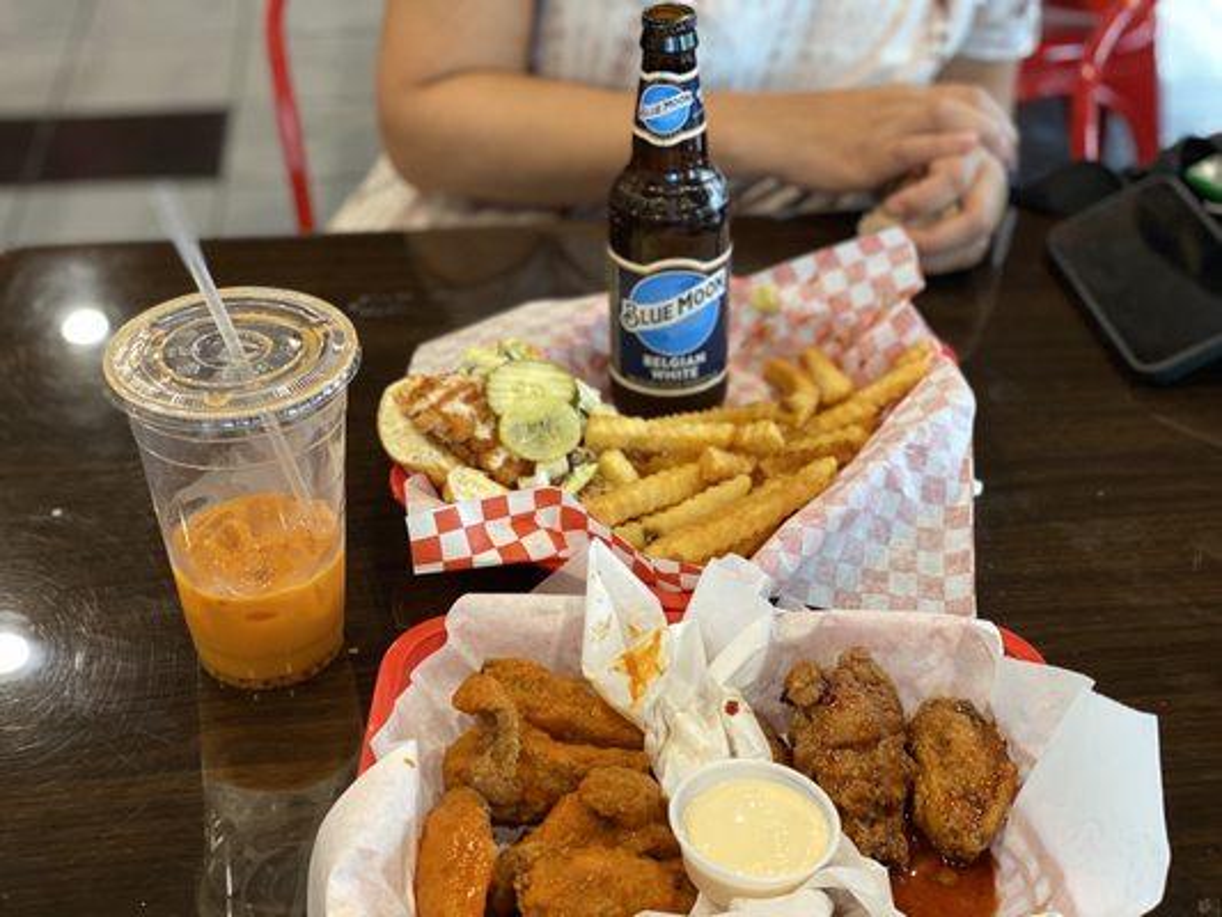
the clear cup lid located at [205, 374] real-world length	9.7 centimetres
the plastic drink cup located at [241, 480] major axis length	15.5 centimetres
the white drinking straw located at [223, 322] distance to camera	80.9 centimetres
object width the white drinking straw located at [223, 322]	0.6 centimetres
